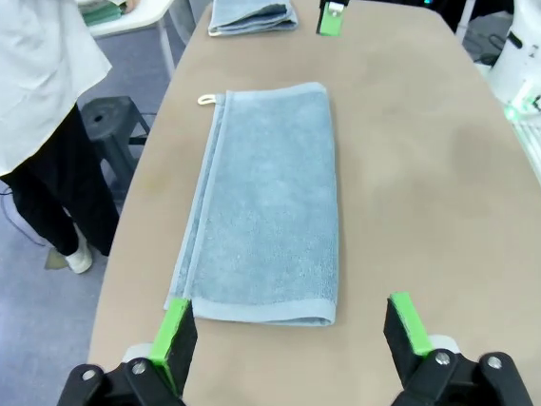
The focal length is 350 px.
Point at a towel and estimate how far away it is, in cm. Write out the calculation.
Pixel: (261, 203)
Endpoints: (194, 196), (337, 206)
Size in the image = sqrt((337 - 194)^2 + (206 - 196)^2) = 143 px
Actual size ≈ 17.5 cm
Depth = focal length * actual size / size in the image = 350 * 17.5 / 143 = 42.8 cm
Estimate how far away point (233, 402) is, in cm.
28.7
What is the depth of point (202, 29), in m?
0.674
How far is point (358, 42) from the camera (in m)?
0.629
